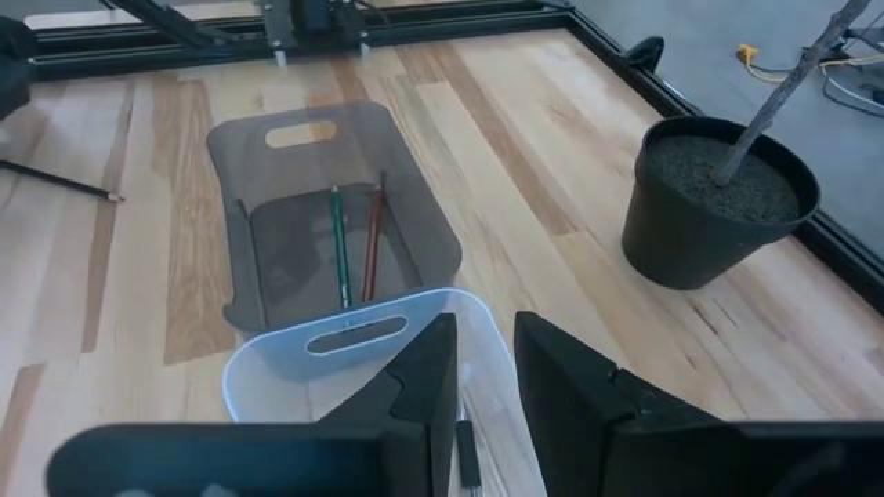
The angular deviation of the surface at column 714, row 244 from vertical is 14 deg.
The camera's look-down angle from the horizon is 50 deg.
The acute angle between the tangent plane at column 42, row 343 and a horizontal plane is 0 deg.
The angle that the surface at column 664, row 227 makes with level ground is 78 deg.
